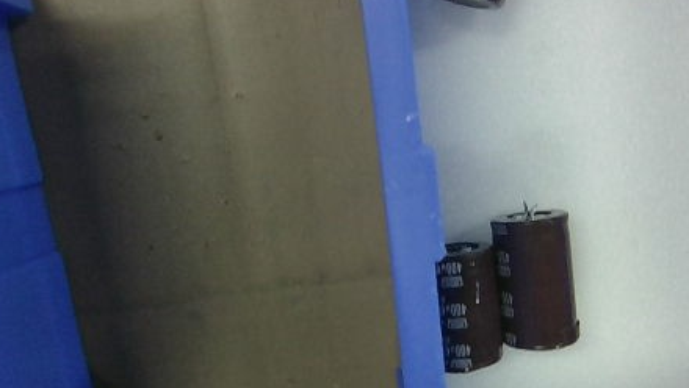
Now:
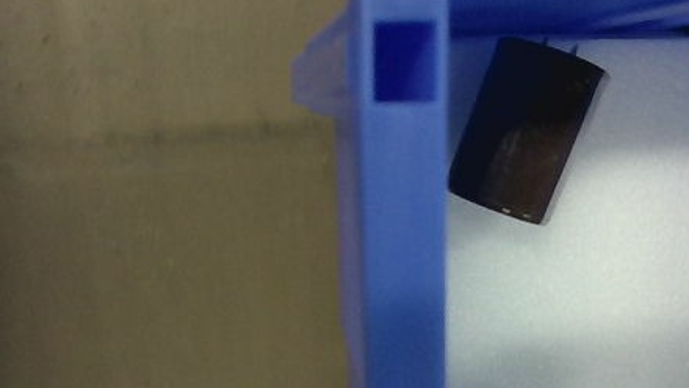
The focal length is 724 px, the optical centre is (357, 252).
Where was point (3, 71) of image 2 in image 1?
[192, 232]
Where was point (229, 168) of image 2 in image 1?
[386, 300]
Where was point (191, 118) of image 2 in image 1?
[351, 259]
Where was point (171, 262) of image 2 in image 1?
[338, 387]
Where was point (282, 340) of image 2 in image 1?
out of view
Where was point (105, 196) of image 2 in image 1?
[279, 332]
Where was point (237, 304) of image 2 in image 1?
out of view
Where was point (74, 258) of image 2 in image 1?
out of view
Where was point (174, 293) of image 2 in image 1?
out of view
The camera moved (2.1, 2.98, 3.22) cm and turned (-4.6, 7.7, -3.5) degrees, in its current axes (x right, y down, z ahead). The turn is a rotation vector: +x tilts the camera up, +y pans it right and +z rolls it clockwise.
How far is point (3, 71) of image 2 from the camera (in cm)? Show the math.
Match in image 1: (192, 232)
Lens distortion: small
Corrected for the turn = (192, 232) rotated by (4.6, -7.7, 3.5) degrees = (88, 158)
Disparity in y = 158 - 71 = 87 px
Pixels from centre = 158 - 252 = -94 px
Depth = (focal length × move down - pixels from centre × move ahead) / disparity = (724 × 2.98 - (-94) × 3.22) / 87 = (2157.52 - (-302.68)) / 87 = 2460.2 / 87 = 28.3 cm
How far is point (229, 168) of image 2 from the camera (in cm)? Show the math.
Match in image 1: (386, 300)
Lens distortion: small
Corrected for the turn = (386, 300) rotated by (4.6, -7.7, 3.5) degrees = (287, 241)
Disparity in y = 241 - 168 = 73 px
Pixels from centre = 241 - 252 = -11 px
Depth = (focal length × move down - pixels from centre × move ahead) / disparity = (724 × 2.98 - (-11) × 3.22) / 73 = (2157.52 - (-35.42)) / 73 = 2192.94 / 73 = 30.0 cm
